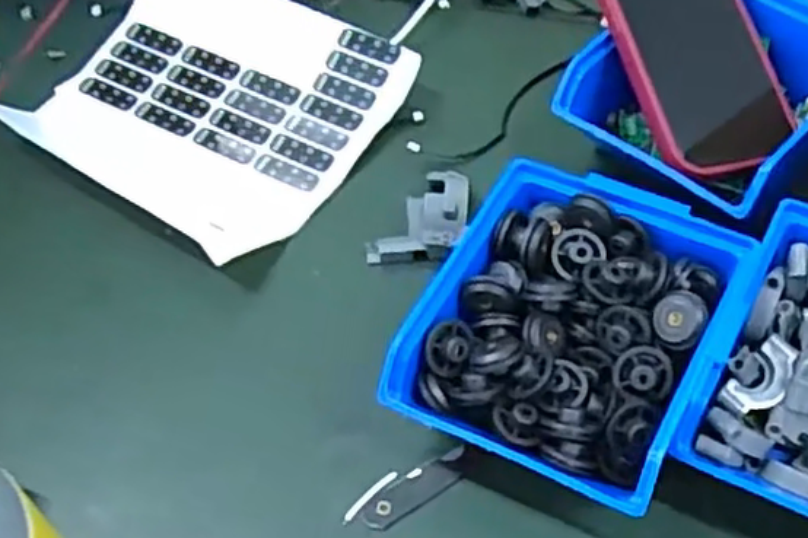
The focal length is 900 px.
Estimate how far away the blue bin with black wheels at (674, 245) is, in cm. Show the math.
Endpoints: (441, 266), (701, 383)
True size: about 12.5 cm
Size in the image = sqrt((701 - 441)^2 + (383 - 266)^2) = 285 px
Distance from the camera = focal length * true size / size in the image = 900 * 12.5 / 285 = 39.5 cm
